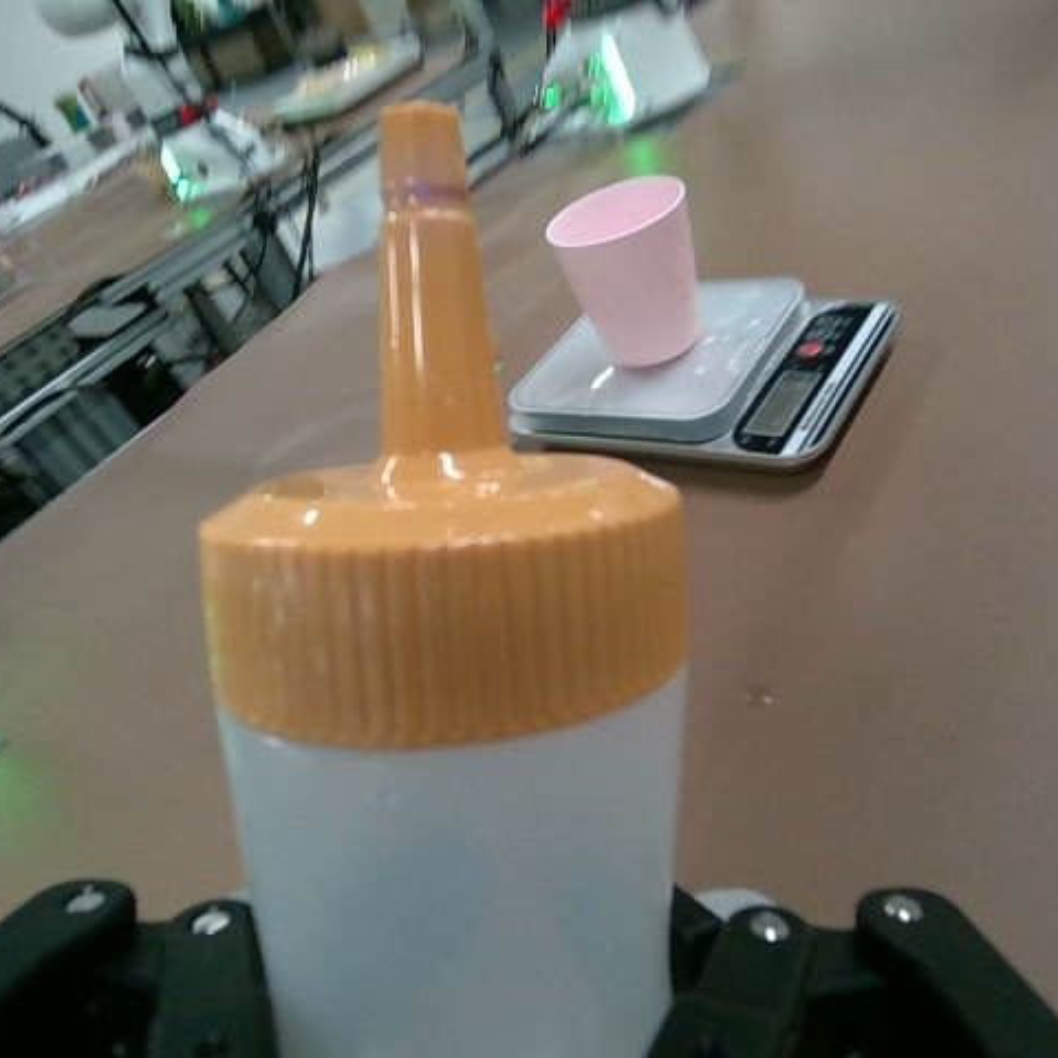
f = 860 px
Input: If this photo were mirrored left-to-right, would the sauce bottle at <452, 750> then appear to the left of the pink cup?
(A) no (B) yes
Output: A
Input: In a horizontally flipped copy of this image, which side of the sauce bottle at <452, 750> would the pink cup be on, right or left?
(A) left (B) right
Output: A
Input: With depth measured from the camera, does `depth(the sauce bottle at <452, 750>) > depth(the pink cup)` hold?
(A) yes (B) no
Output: B
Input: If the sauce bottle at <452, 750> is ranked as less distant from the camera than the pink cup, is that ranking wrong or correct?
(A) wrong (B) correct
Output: B
